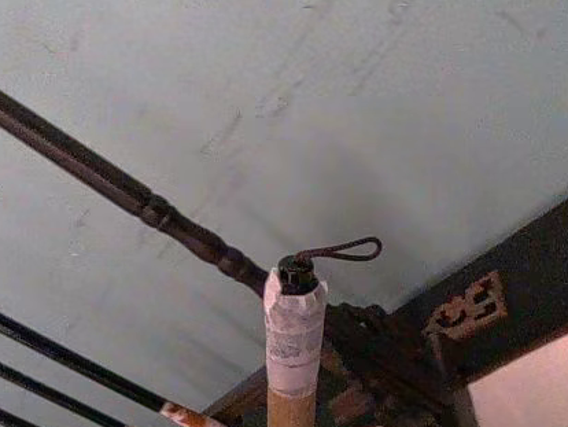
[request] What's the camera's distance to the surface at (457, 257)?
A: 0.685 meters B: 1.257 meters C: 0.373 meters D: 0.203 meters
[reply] C
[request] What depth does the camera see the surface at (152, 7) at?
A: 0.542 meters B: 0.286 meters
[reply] B
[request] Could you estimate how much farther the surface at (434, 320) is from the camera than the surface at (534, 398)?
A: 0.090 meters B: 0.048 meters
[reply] A
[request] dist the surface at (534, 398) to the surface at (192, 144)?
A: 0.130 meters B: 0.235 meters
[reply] B
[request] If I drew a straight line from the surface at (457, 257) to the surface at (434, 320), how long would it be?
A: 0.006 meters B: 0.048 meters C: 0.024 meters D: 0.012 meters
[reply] B
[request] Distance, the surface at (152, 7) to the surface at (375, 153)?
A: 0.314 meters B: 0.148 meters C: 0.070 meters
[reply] B
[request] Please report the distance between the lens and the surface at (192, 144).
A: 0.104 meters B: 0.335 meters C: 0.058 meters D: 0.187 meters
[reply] B
